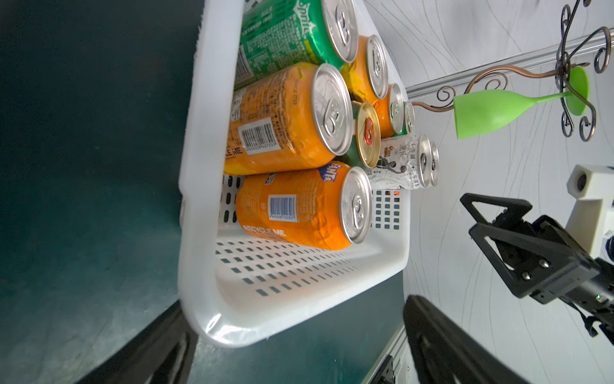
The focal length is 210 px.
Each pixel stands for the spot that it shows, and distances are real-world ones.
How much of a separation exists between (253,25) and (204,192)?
0.129 m

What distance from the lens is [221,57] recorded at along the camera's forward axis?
0.093m

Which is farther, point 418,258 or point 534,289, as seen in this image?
point 418,258

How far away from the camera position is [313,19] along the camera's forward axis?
0.133 meters

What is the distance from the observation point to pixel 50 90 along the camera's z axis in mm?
122

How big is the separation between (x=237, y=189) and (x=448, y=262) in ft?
2.414

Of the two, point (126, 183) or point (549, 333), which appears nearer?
point (126, 183)

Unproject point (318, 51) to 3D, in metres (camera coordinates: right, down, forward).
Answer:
(0.010, -0.083, 0.142)

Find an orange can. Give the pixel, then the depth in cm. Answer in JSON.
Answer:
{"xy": [292, 210], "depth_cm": 15.6}

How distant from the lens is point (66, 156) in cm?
12.6

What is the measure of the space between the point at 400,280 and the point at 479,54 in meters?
0.655

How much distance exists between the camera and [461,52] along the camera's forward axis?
1.936 feet

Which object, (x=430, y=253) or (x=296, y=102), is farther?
(x=430, y=253)

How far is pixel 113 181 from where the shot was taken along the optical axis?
143 millimetres

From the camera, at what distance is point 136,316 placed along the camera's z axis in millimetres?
150

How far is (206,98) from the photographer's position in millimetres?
88

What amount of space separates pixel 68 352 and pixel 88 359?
11 millimetres

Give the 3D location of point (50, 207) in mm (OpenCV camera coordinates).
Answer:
(-143, 12, 121)

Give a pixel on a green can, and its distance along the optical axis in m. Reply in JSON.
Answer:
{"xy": [282, 29], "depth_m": 0.141}
